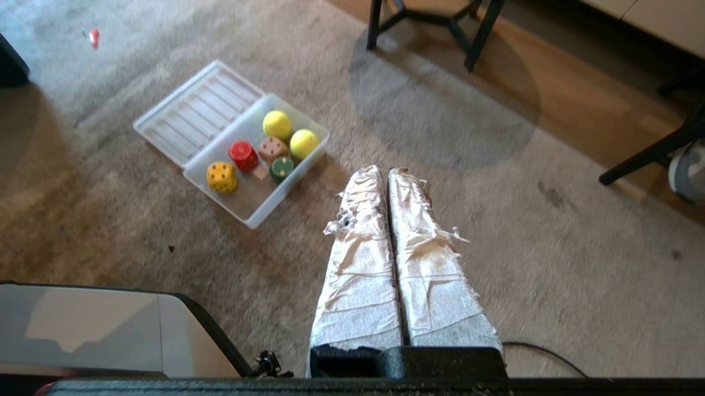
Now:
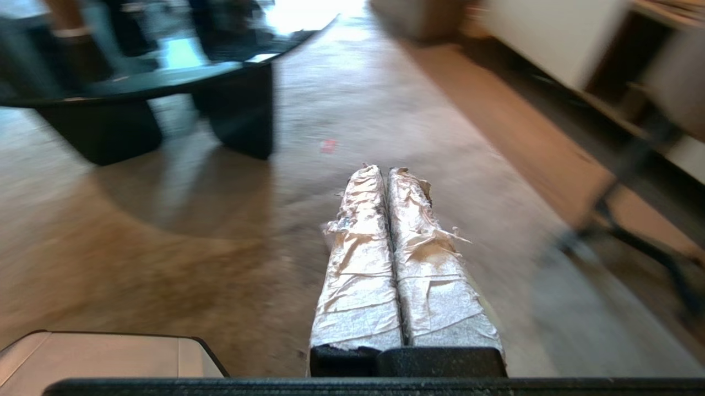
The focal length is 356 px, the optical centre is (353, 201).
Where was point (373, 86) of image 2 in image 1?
out of view
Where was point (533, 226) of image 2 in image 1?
[516, 140]
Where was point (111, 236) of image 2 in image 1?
[40, 160]
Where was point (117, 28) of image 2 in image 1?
out of view
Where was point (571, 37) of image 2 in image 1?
out of view
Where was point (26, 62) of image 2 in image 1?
out of view
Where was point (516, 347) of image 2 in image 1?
[482, 272]
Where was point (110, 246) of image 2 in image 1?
[41, 172]
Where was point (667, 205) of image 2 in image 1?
[666, 115]
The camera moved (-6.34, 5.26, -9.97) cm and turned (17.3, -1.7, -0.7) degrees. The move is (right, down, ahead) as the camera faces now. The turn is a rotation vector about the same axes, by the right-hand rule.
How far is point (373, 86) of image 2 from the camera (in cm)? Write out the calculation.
In image 1: out of view, so can't triangulate
Estimated depth: about 142.3 cm
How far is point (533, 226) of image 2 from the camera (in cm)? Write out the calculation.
In image 1: (516, 140)
Lens distortion: small
Without the rotation = (516, 140) rotated by (-17.3, 1.7, 0.7) degrees = (528, 250)
Parallax in y = 250 - 226 = 24 px
Pixels from centre = 250 - 201 = 49 px
Depth = (focal length * move down - pixels from centre * move ahead) / parallax = (356 * 5.26 - 49 * (-9.97)) / 24 = (1872.56 - (-488.53)) / 24 = 2361.09 / 24 = 98.4 cm
